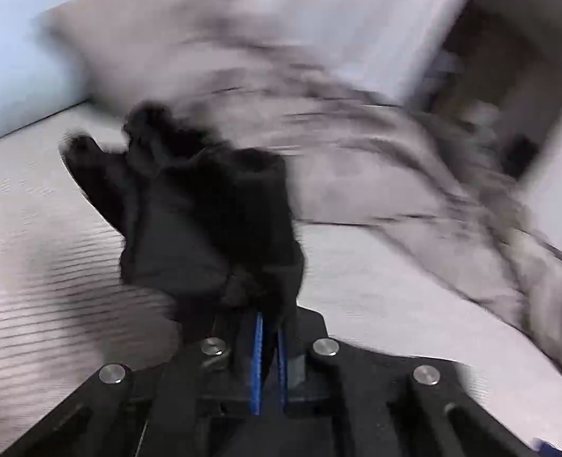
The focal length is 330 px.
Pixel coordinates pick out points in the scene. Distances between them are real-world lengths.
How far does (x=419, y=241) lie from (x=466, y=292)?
0.566 ft

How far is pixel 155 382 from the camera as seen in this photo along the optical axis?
7.2 centimetres

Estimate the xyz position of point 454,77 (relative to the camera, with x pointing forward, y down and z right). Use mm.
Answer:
(3009, -1637, 1950)

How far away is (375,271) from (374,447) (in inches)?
22.54

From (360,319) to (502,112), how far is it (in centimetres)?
382.2

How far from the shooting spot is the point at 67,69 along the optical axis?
1.519ft

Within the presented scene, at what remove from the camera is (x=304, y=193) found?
62.5 centimetres

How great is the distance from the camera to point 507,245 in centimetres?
76.5

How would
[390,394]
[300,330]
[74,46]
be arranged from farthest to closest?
[74,46], [300,330], [390,394]

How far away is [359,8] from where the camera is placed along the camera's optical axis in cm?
140.8

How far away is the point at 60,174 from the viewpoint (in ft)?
1.24

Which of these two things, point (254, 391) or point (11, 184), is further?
point (11, 184)

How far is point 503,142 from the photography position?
9.895 ft

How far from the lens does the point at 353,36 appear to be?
4.888 ft

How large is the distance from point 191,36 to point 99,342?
2.108ft

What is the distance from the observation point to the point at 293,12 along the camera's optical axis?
4.889ft

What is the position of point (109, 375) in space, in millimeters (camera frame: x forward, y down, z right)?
(67, 37, -42)

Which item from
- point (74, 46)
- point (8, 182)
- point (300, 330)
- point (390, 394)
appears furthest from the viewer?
point (74, 46)

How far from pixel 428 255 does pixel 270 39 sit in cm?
64.2

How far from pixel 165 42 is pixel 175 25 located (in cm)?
5.9

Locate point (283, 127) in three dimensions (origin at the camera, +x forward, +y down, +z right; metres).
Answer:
(0.683, -0.217, 0.005)

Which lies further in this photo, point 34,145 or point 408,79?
point 408,79

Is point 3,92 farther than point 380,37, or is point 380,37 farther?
point 380,37
